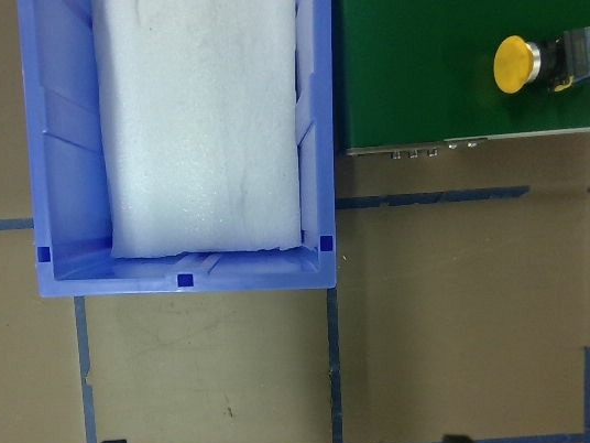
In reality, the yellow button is 2.9 centimetres wide.
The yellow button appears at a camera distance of 36.9 centimetres.
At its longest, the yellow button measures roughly 4.0 centimetres.
